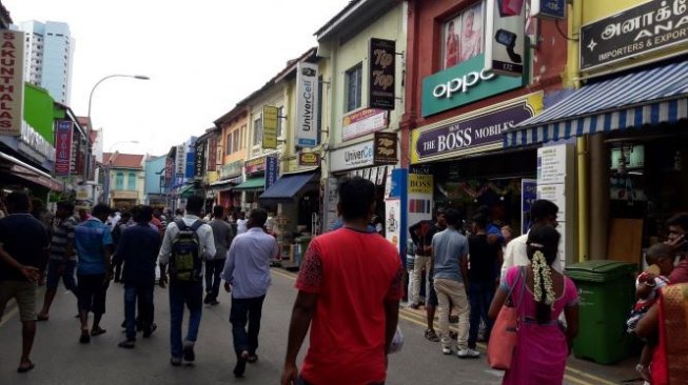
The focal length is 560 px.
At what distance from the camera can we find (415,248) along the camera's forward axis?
34.3 ft

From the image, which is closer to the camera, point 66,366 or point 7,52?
point 66,366

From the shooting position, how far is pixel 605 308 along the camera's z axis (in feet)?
21.1

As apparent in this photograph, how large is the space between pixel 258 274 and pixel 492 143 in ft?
19.2

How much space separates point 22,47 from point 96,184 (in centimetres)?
3576

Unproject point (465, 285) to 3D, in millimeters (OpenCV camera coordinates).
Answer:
(1523, 1172, 7078)

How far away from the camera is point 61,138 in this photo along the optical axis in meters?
28.1

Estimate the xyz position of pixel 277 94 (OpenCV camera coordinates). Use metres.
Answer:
(-2.67, -3.97, 22.69)

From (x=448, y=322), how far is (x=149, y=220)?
397 centimetres

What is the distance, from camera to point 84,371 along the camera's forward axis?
19.1 feet

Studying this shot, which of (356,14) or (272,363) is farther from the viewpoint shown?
(356,14)

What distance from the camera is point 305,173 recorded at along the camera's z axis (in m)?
19.3

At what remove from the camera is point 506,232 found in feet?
26.4

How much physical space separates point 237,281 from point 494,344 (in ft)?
10.6

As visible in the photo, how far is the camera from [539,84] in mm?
9289

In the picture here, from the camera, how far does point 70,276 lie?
344 inches

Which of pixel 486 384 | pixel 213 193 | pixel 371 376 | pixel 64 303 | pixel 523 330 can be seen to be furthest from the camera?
pixel 213 193

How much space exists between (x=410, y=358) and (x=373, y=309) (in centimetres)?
413

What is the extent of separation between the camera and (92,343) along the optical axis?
7.00 metres

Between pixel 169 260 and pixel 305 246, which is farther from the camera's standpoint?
pixel 305 246

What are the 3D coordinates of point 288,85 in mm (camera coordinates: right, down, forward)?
(-2085, -3993, 21031)

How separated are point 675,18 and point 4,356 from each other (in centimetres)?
895

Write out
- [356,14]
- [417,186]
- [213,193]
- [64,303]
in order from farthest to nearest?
[213,193]
[356,14]
[417,186]
[64,303]
